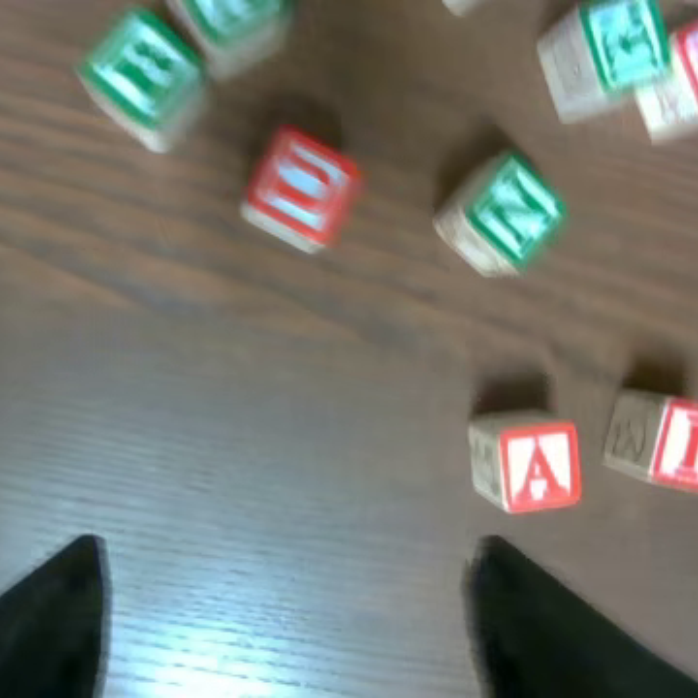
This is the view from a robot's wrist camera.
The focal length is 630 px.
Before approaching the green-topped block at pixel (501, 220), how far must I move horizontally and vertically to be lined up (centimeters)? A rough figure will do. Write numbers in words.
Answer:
Right eight centimetres, then up two centimetres.
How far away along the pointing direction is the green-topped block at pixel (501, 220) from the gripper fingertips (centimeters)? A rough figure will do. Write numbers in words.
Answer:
Fifteen centimetres.
